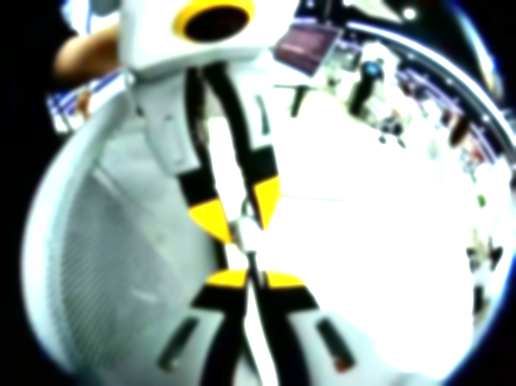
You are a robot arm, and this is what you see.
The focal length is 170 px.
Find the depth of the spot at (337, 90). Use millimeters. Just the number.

3358

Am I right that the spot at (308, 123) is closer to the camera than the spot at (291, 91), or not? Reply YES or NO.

YES

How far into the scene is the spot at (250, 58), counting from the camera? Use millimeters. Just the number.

73

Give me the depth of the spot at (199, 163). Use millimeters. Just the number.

91

